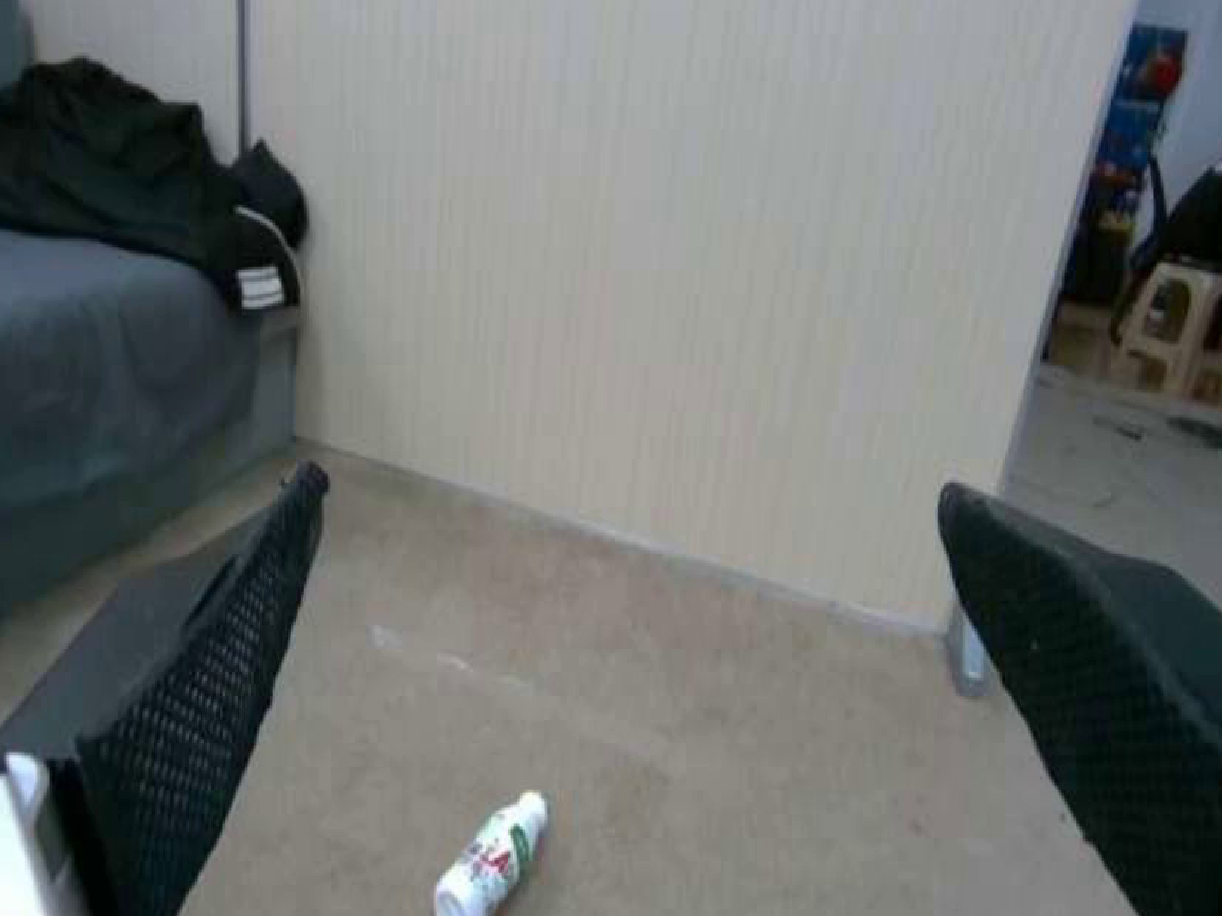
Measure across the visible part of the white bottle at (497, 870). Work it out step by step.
Actual span: about 5.1 cm
Edge pixels: (467, 848), (516, 883)
Apparent span = sqrt((516 - 467)^2 + (883 - 848)^2) = 60 px
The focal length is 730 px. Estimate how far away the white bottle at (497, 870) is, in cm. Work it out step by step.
Distance = focal length * actual span / apparent span = 730 * 5.1 / 60 = 62.0 cm
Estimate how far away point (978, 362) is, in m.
1.083
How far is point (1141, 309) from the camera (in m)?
3.743
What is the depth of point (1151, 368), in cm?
369.4
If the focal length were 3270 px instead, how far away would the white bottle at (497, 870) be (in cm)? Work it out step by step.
Distance = focal length * actual span / apparent span = 3270 * 5.1 / 60 = 277.9 cm
